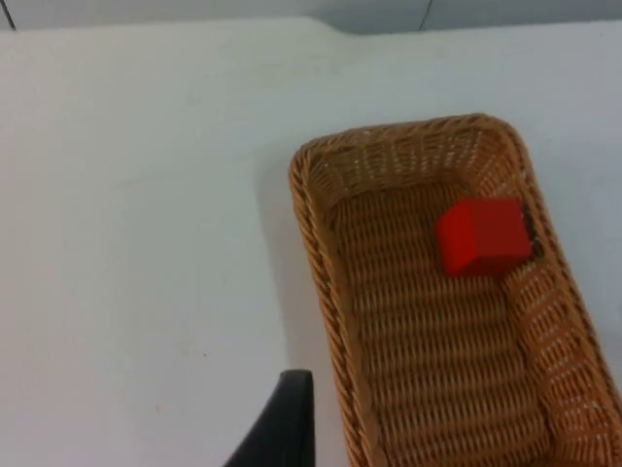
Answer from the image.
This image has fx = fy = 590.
Can you estimate how wide the cube actually is in inches?
about 2.8 inches
What distance is the cube from the camera at in inches?
about 17.8 inches
Measure the straight-line distance from the basket near x=478, y=370 to the cube near x=482, y=238. Give it in inches.
about 4.1 inches
